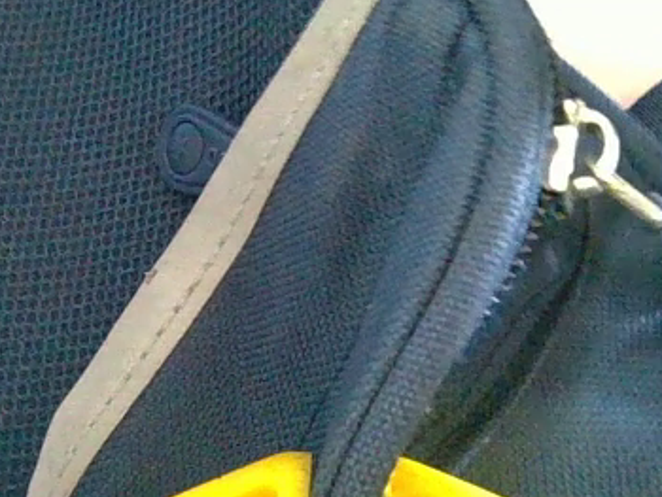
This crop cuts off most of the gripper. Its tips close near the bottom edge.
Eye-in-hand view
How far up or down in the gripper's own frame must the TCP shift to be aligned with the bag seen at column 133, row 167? up: 2.4 centimetres
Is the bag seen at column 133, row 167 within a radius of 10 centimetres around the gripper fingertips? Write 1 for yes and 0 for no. 1
